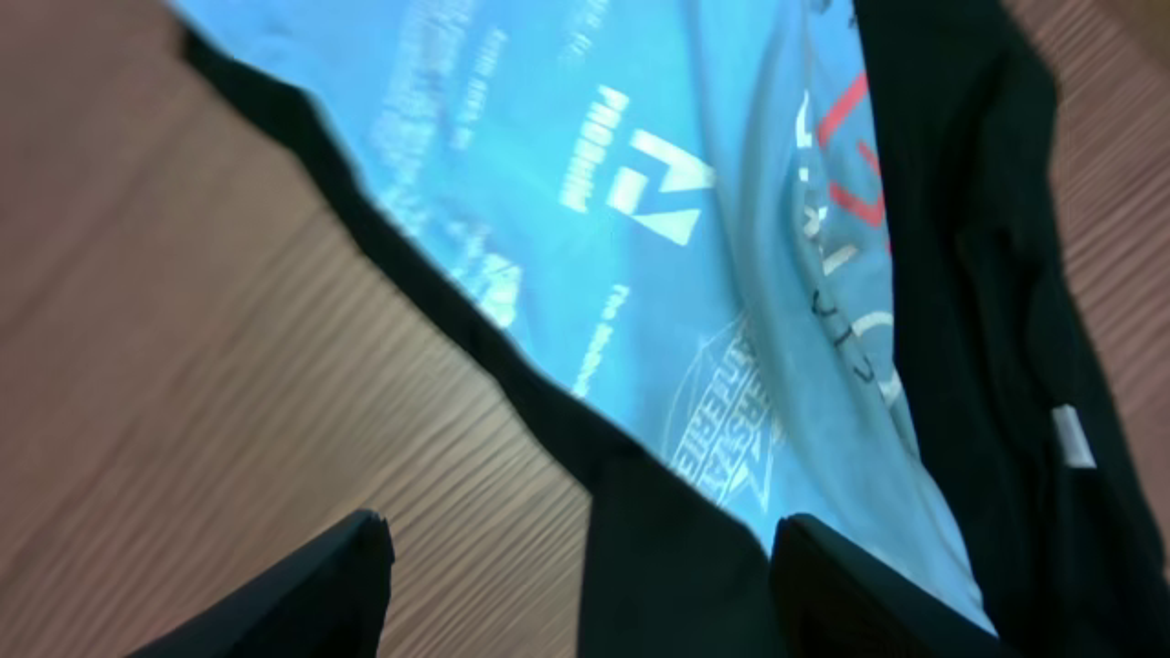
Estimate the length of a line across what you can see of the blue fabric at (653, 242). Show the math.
True size ~ 20.8 cm
Edges: (532, 364), (858, 38)
Size in the image = sqrt((858 - 532)**2 + (364 - 38)**2) = 461 px
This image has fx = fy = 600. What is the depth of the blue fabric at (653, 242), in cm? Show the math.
Distance from the camera = focal length * true size / size in the image = 600 * 20.8 / 461 = 27.1 cm
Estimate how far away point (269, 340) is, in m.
0.321
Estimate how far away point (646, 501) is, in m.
0.304
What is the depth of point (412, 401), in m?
0.319
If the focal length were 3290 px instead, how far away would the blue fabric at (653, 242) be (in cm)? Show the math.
Distance from the camera = focal length * true size / size in the image = 3290 * 20.8 / 461 = 148.4 cm
